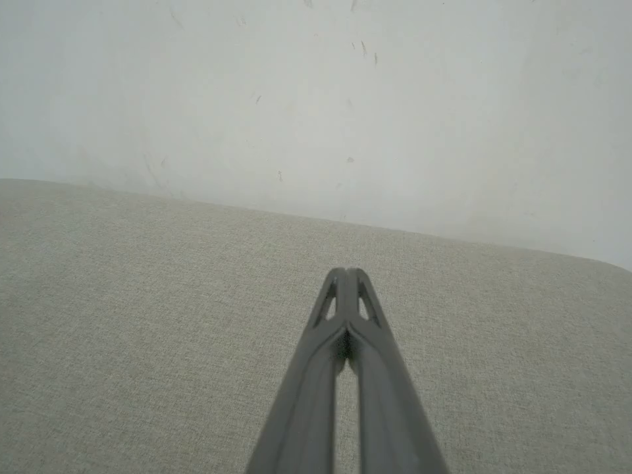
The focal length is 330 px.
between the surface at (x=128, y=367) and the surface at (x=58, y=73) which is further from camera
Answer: surface at (x=58, y=73)
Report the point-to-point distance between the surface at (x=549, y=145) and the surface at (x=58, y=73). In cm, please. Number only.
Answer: 81.4
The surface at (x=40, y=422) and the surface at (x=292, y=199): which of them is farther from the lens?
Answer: surface at (x=292, y=199)
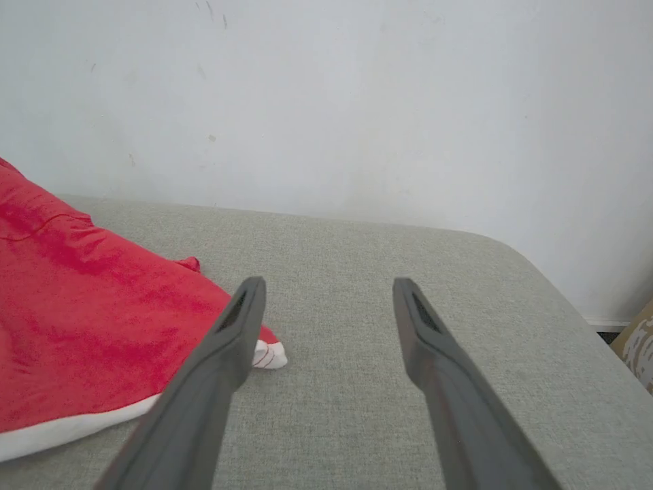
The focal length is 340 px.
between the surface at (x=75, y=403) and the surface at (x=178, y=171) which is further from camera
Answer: surface at (x=178, y=171)
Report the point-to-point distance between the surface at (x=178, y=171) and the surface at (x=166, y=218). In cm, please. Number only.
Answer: 19.6
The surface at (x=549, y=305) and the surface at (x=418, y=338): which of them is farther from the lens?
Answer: surface at (x=549, y=305)
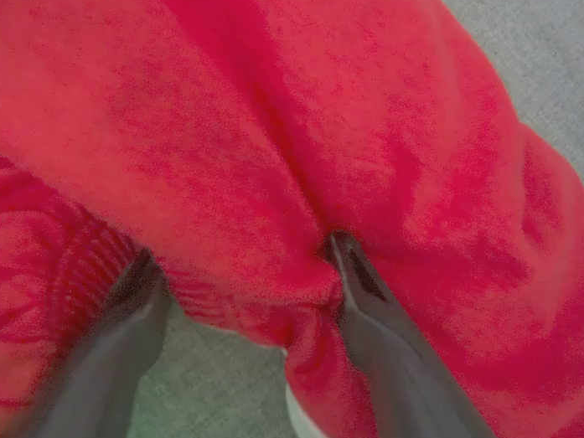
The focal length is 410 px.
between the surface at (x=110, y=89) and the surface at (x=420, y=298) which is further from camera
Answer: surface at (x=420, y=298)
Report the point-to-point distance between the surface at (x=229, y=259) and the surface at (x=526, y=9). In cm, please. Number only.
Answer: 19.3
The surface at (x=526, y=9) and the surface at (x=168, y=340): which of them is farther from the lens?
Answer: surface at (x=526, y=9)
